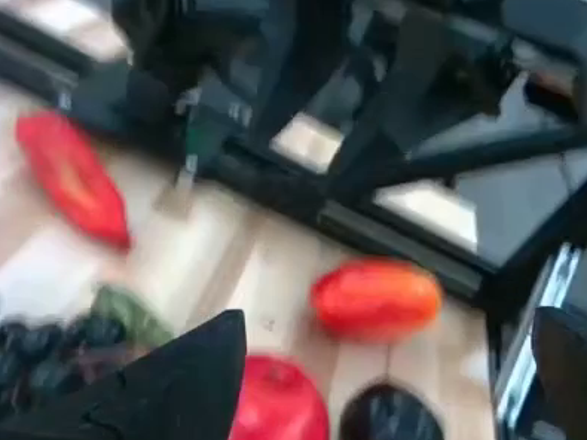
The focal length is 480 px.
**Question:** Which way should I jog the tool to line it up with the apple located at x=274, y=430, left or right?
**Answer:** Left

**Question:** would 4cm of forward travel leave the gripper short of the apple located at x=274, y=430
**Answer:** Yes

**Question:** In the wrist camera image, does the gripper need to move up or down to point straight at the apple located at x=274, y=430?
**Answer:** Down

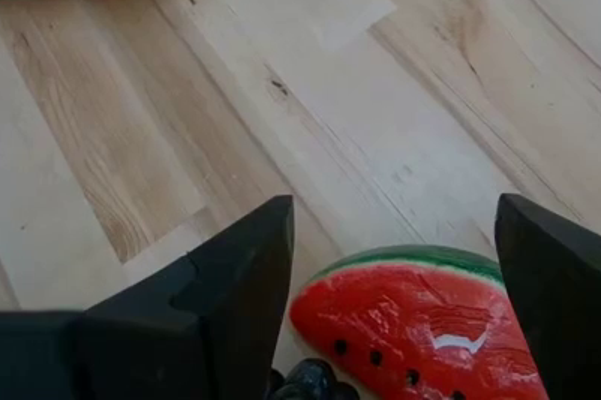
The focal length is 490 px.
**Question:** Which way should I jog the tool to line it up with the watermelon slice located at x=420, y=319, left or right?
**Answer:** Right

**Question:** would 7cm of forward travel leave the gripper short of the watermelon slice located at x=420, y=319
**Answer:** No

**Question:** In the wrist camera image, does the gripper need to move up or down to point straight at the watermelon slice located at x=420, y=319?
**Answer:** Down

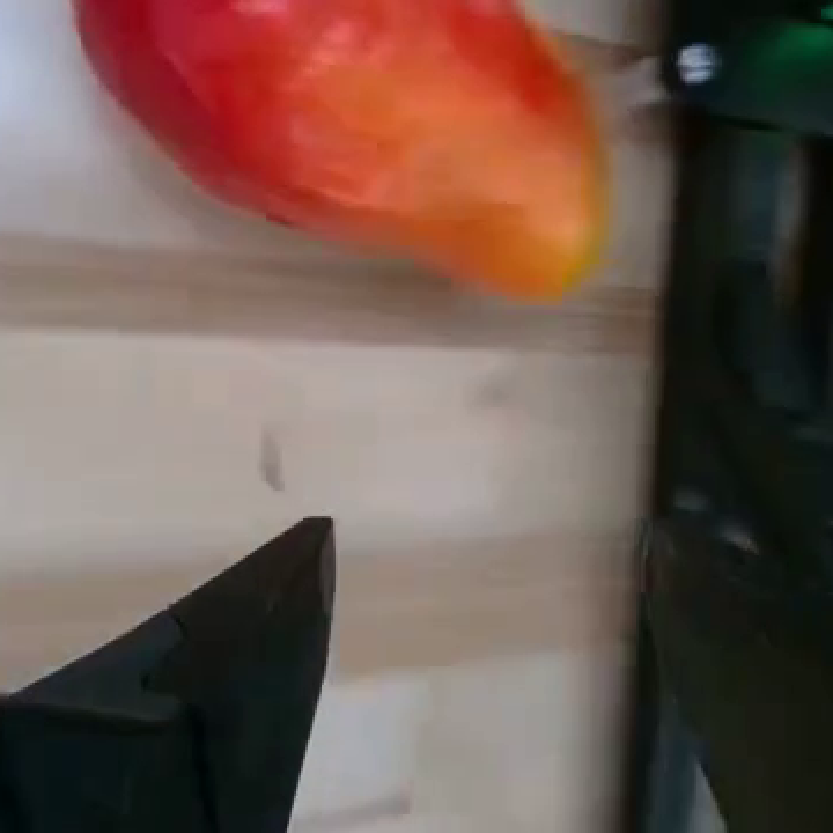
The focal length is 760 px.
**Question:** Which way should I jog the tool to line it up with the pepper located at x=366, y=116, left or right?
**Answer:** Left

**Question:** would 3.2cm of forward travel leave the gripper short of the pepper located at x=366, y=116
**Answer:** Yes

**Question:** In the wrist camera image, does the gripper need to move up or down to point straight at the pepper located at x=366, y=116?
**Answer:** Up

